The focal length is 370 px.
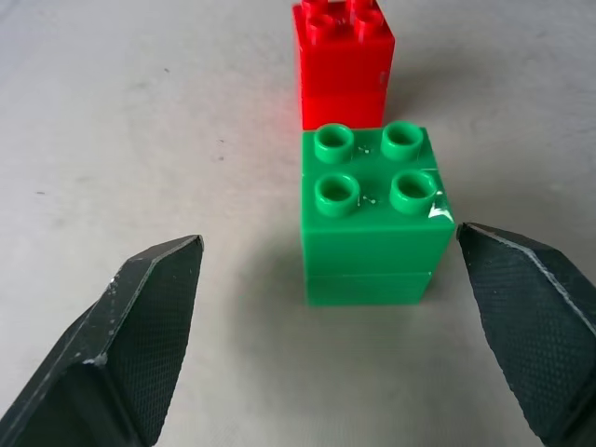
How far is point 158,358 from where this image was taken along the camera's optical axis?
70mm

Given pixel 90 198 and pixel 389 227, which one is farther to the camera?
pixel 90 198

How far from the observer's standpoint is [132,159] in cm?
16.5

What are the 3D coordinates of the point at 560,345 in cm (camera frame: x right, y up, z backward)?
(4.5, -2.1, -6.3)

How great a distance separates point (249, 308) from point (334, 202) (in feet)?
0.169

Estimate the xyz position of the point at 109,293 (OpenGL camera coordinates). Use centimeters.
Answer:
(-3.4, -1.2, -6.6)

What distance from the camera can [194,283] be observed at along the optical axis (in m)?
0.096

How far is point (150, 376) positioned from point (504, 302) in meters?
0.074

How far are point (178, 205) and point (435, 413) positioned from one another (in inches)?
4.48

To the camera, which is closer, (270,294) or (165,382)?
(165,382)

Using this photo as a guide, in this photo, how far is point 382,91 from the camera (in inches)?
5.54

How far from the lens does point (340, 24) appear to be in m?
0.134

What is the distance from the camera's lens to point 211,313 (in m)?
0.117

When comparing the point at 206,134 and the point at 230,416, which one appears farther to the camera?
the point at 206,134

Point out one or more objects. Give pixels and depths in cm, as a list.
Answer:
- green cube (372, 214): 8.8 cm
- red cube (344, 65): 13.2 cm

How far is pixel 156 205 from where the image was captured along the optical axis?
0.148m

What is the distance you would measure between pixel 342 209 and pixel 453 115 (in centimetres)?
11.4

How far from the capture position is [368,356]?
0.106 m
